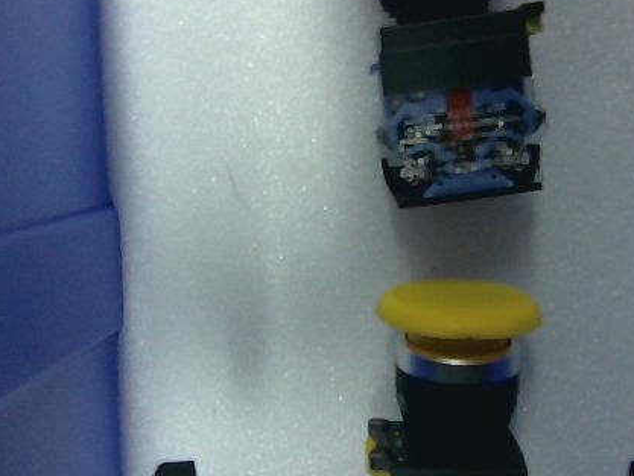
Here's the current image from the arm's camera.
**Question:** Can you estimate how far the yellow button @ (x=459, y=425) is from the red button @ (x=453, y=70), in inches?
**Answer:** 3.2 inches

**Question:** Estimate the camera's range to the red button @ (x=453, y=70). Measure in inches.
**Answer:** 5.8 inches

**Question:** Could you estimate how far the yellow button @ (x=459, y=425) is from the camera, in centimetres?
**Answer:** 16.2 centimetres

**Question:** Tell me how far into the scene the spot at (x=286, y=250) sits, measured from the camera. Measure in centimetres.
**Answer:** 18.9 centimetres

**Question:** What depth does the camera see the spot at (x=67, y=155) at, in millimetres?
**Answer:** 168 millimetres

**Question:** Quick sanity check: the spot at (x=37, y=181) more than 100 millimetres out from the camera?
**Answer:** yes

